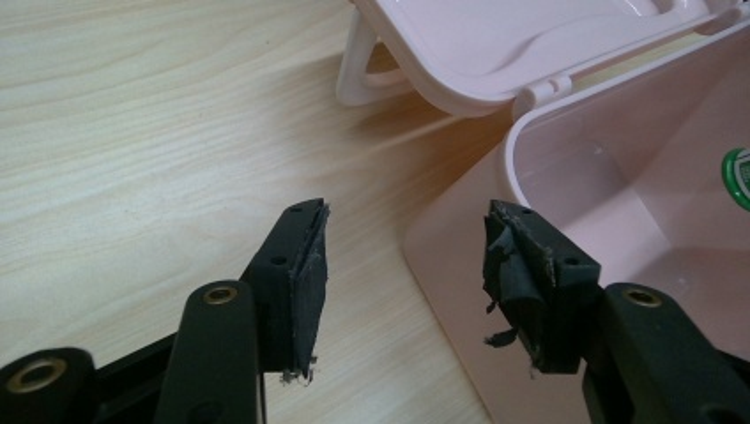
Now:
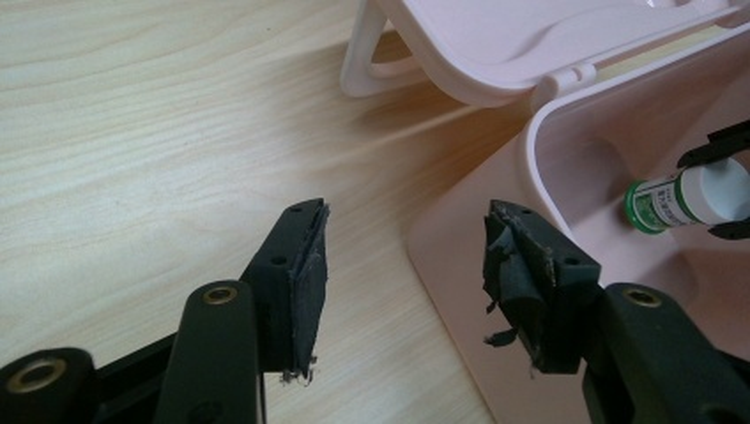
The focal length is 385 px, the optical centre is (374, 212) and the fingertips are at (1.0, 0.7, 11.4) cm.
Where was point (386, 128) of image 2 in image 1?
[381, 135]
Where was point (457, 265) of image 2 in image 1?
[450, 267]
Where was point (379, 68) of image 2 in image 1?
[372, 78]
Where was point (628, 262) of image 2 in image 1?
[623, 261]
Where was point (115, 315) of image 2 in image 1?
[126, 318]
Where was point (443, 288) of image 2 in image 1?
[438, 289]
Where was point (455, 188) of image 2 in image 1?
[447, 192]
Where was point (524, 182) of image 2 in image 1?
[504, 189]
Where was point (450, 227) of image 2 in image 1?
[441, 230]
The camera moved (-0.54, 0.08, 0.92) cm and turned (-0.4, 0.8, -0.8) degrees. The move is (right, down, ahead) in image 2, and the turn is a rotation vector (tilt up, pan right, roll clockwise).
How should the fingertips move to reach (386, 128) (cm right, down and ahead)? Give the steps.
Same point in image 1: (381, 135)
Lens distortion: small
With the camera's turn undone = (381, 135) rotated by (0.4, -0.8, 0.8) degrees = (377, 132)
Parallax in x = 377 - 386 = -9 px, too small to triangulate
Estimated depth: about 25.7 cm
Right of the camera = (x - centre x) * depth / focal length = (386 - 374) * 25.7 / 385 = 0.8 cm
Down from the camera = (y - centre y) * depth / focal length = (128 - 212) * 25.7 / 385 = -5.6 cm
Offset = (right, down, depth) - fingertips = (0.8, -5.6, 25.7) - (1.0, 0.7, 11.4) = (-0.2, -6.3, 14.3) cm
Between the fingers? no
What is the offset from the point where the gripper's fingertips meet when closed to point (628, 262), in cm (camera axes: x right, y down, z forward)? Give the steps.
Same point in image 1: (623, 261)
Lens distortion: small, but the point shifts too little to triangulate reliably
Estimated depth: about 27.8 cm
Right of the camera: about 18.5 cm
Down from the camera: about 3.7 cm
Offset = (right, down, depth) - fingertips = (18.5, 3.7, 27.8) - (1.0, 0.7, 11.4) = (17.5, 3.0, 16.4) cm
Between the fingers? no
